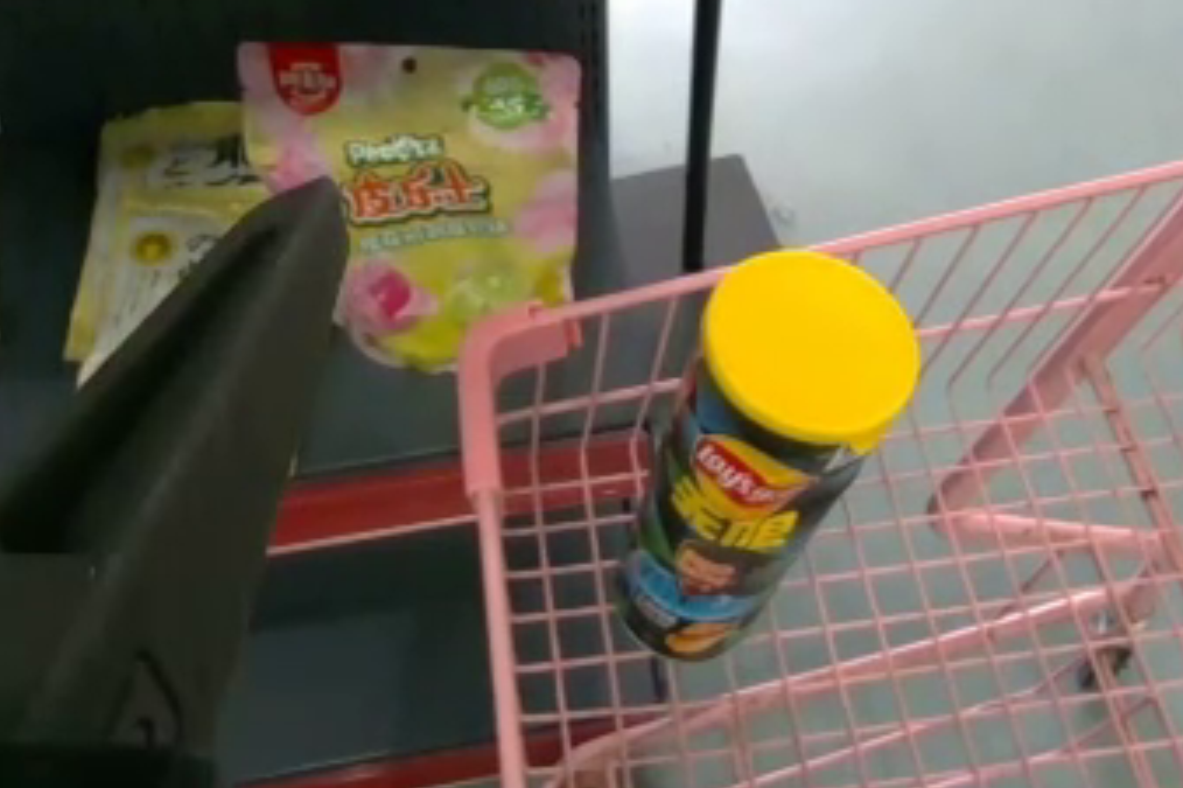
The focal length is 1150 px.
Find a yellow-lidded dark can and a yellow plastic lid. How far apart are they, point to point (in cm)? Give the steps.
Yellow-lidded dark can: at (771, 429), depth: about 33.9 cm
Yellow plastic lid: at (810, 330), depth: about 34.6 cm
Gap in the image plane: about 3.1 cm
Depth gap = 34.6 - 33.9 = 0.7 cm
Straight-line distance = sqrt(gap in the image plane^2 + depth gap^2) = sqrt(3.1^2 + 0.7^2) = 3.2 cm
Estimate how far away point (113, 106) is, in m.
0.76
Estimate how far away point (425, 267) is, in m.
0.62
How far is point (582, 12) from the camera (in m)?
0.68
